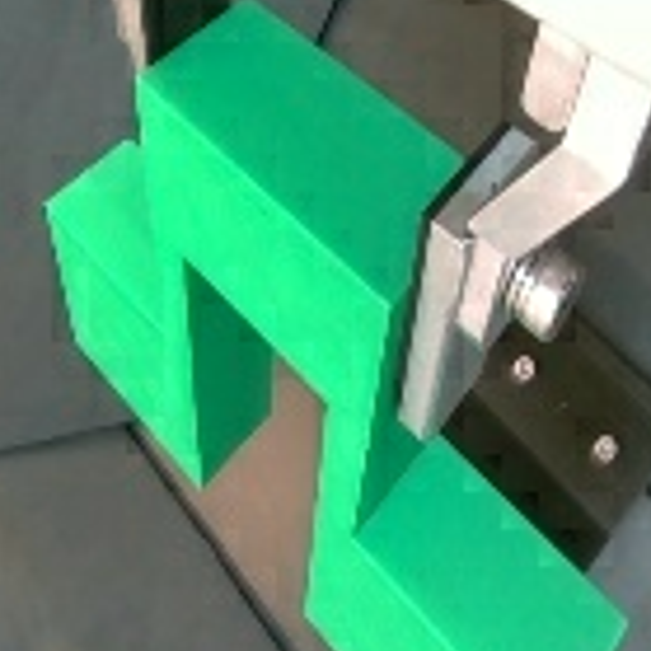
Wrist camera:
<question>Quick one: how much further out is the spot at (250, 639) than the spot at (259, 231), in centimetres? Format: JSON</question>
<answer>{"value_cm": 33.5}</answer>
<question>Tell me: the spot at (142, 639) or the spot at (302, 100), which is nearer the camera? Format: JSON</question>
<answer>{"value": "spot at (302, 100)"}</answer>
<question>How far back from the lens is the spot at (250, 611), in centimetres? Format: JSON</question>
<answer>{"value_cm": 47.1}</answer>
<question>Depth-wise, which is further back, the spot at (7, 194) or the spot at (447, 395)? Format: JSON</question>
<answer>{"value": "spot at (7, 194)"}</answer>
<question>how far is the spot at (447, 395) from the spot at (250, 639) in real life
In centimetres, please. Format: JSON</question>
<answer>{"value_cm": 37.4}</answer>
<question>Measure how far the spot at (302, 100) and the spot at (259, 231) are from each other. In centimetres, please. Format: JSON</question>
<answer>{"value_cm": 2.0}</answer>
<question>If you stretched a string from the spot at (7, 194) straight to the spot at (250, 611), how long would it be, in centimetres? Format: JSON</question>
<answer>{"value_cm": 25.4}</answer>
